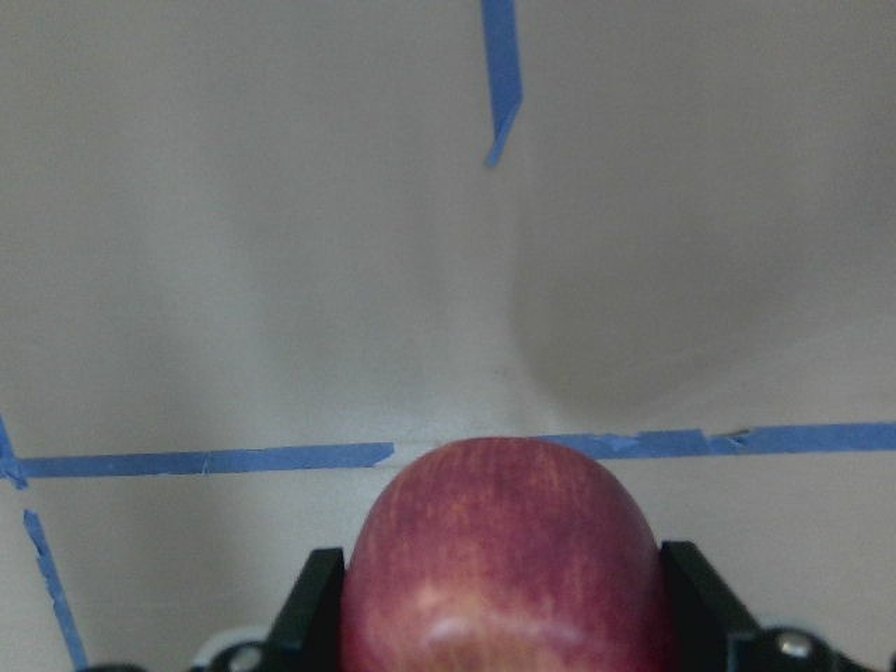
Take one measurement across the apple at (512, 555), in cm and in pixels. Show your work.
Physical size ≈ 6.9 cm
Opposite edges: (353, 555), (658, 555)
Apparent size = 658 - 353 = 305 px
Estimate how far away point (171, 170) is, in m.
0.256
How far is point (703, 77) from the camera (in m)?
0.214
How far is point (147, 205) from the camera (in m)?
0.262
